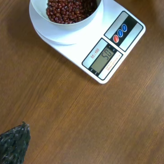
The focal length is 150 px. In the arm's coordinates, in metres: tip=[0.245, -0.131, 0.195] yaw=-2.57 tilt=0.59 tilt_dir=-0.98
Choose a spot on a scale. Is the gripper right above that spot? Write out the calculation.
Scale: at (109, 50)
Spot straight below the gripper: (102, 112)
Error right in the picture ≈ 0.014 m
Error up in the picture ≈ 0.124 m
Picture right, in the arm's axes = (cos(yaw), sin(yaw)) = (cos(-2.57), sin(-2.57)) = (-0.841, -0.541)
Picture up, in the arm's axes = (-sin(yaw), cos(yaw)) = (0.541, -0.841)
Move = error right × picture right + error up × picture up = 0.014 × (-0.841, -0.541) + 0.124 × (0.541, -0.841) = (0.055, -0.112) m
Target = tip + move = (0.245, -0.131) + (0.055, -0.112) = (0.300, -0.243) m
Distance to move = √(0.055² + (-0.112)²) = 0.125 m
Lined up (within 0.02 m)? 0.125 ≥ 0.02, so no
